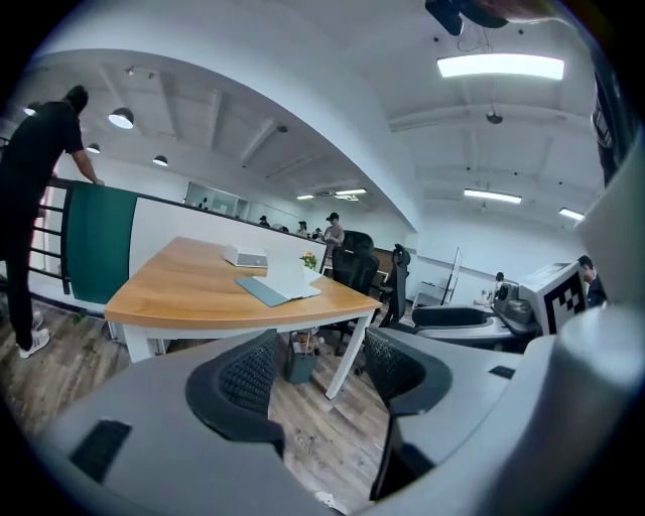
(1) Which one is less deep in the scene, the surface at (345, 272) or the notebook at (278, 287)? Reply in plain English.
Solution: Between the surface at (345, 272) and the notebook at (278, 287), the one more in the foreground is the notebook at (278, 287).
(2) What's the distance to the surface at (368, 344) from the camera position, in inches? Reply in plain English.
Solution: The surface at (368, 344) appears at a camera distance of 3.5 inches.
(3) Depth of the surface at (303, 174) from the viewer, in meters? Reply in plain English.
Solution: In camera coordinates, the surface at (303, 174) has a depth of 5.178 meters.
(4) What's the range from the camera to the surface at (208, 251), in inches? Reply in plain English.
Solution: Seen from the camera, the surface at (208, 251) lies at a depth of 30.9 inches.
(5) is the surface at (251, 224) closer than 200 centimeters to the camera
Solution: Yes
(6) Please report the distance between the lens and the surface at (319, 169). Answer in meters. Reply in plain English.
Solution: Looking through the camera, the surface at (319, 169) is about 4.581 meters away.
